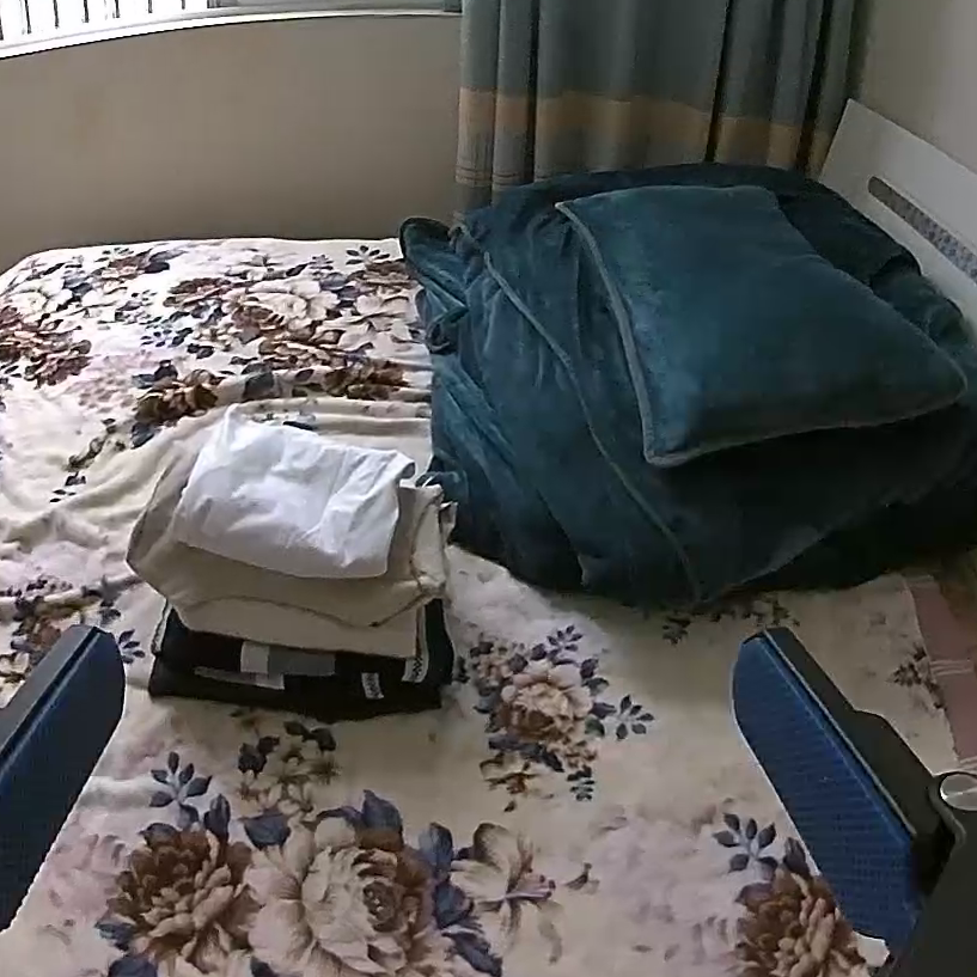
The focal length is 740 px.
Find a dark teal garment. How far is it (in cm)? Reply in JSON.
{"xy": [548, 475], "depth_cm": 82.6}
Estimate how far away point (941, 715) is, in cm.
64.7
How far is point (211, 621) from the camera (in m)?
0.682
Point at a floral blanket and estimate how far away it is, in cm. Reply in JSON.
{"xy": [527, 917], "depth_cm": 50.5}
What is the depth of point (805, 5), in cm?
122.7
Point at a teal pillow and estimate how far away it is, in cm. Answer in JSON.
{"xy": [746, 340], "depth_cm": 74.4}
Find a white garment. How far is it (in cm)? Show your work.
Location: (275, 496)
Edges: (189, 475), (396, 528)
Apparent span = sqrt((396 - 189)^2 + (528 - 475)^2) = 214 px
Real span: about 21.0 cm
Depth = focal length * real span / apparent span = 740 * 21.0 / 214 = 72.6 cm
